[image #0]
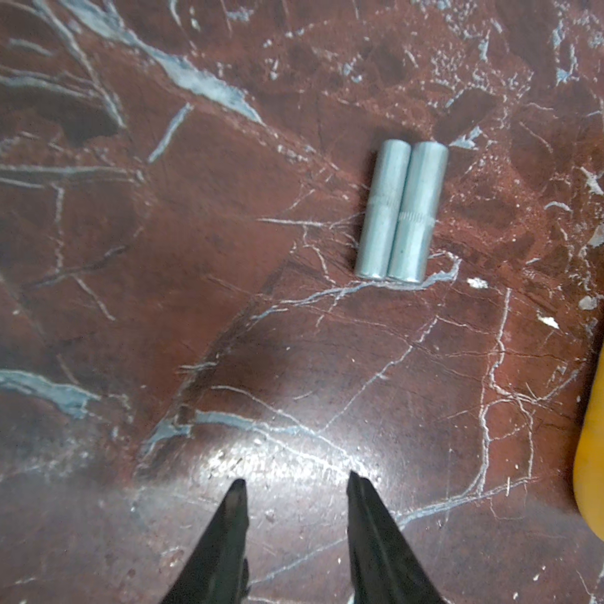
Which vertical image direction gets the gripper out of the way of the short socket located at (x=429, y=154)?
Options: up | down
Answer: down
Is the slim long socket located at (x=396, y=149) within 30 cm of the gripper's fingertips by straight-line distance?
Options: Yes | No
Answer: Yes
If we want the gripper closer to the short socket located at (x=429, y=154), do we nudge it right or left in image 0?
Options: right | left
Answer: right
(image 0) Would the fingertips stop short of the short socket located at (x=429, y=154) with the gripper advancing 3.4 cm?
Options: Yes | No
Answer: Yes
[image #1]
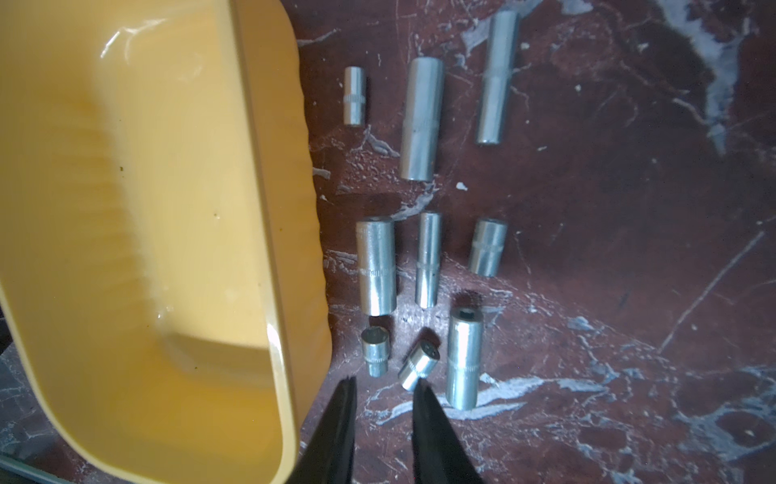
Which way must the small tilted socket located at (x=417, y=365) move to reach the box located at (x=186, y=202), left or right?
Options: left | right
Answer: left
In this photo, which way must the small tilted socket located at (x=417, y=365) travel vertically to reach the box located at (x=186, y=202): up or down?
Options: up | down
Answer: up
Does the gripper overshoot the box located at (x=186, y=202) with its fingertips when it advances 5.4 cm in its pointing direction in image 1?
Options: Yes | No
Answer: No
